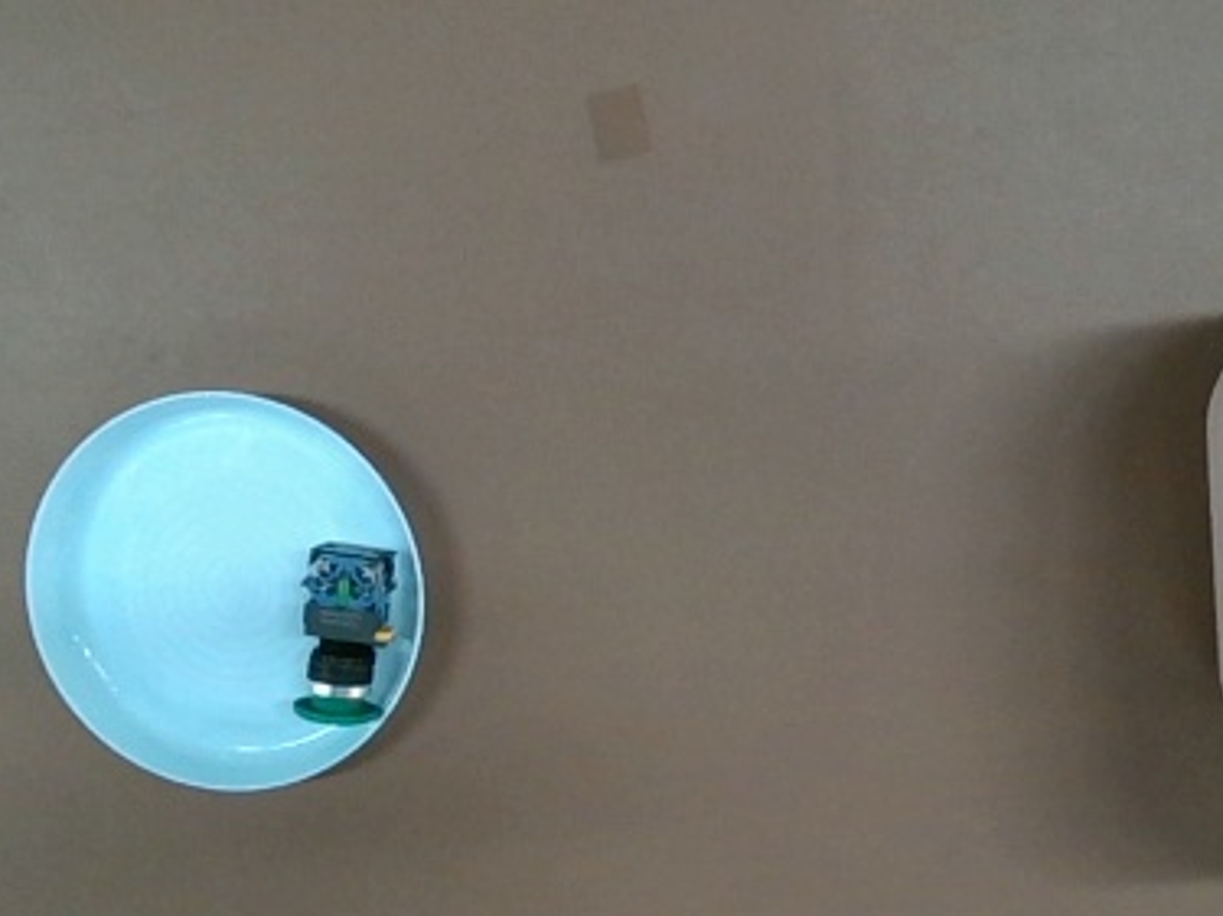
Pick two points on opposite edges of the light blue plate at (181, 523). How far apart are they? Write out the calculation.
True size ≈ 18.3 cm
Edges: (225, 392), (225, 787)
Size in pixels = 787 − 392 = 395 px
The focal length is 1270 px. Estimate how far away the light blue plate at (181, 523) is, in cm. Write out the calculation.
Distance from the camera = focal length × true size / size in pixels = 1270 × 18.3 / 395 = 58.8 cm
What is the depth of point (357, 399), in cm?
57.1
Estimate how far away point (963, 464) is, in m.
0.558
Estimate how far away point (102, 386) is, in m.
0.578
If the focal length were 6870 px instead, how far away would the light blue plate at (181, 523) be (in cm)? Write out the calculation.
Distance from the camera = focal length × true size / size in pixels = 6870 × 18.3 / 395 = 318.3 cm
